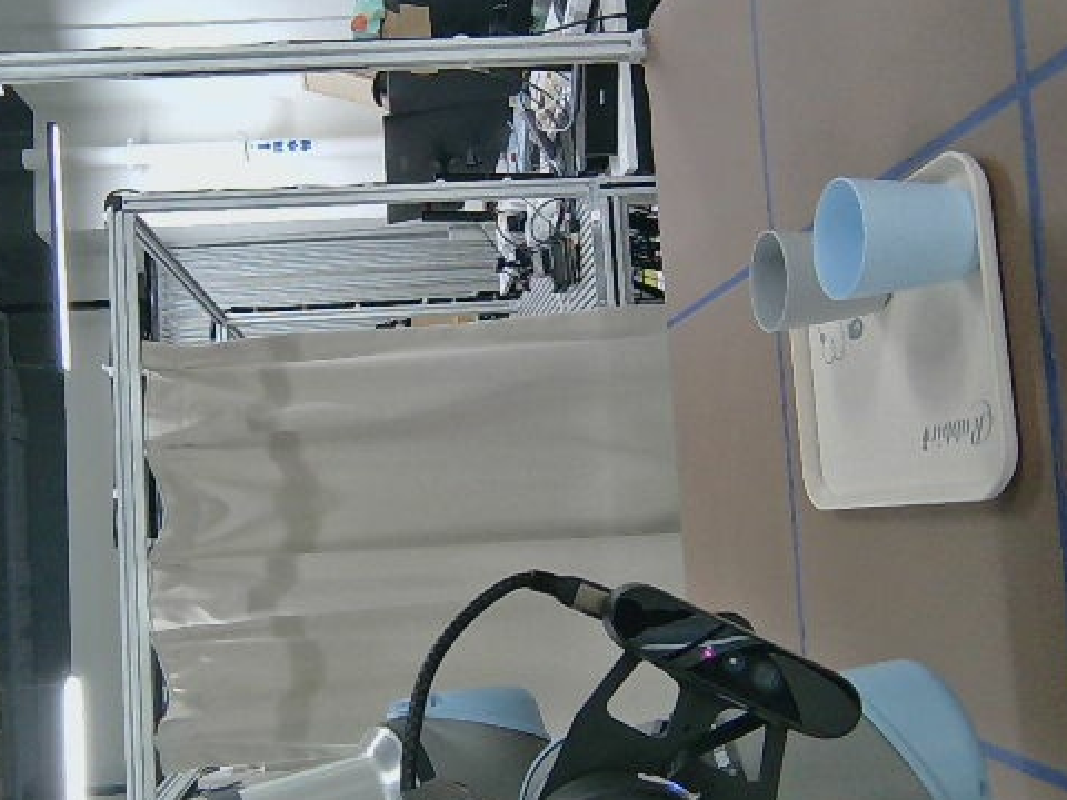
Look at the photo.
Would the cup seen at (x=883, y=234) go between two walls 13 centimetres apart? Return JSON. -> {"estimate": true}
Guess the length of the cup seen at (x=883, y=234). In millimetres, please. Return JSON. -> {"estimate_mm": 97}
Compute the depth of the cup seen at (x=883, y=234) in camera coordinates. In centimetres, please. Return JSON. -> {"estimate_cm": 61.1}
